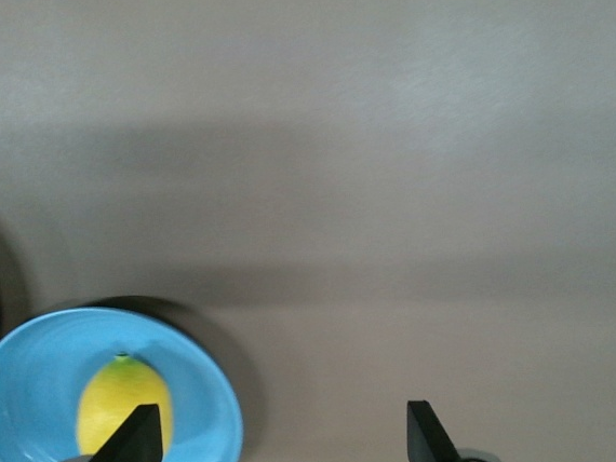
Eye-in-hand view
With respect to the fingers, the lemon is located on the left.
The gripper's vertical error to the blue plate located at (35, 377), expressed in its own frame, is 5 centimetres down.
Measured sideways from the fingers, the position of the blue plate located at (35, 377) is 20 centimetres left.
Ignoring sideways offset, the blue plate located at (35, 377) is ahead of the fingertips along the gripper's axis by 15 centimetres.
